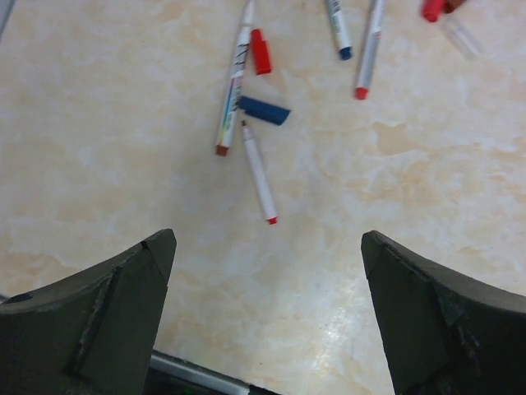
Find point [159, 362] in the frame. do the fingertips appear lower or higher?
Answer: higher
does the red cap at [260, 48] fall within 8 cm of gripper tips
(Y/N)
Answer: N
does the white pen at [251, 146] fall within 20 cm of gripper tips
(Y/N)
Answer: Y
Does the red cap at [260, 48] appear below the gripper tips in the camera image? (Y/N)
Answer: N
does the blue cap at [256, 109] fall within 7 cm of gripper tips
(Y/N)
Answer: N
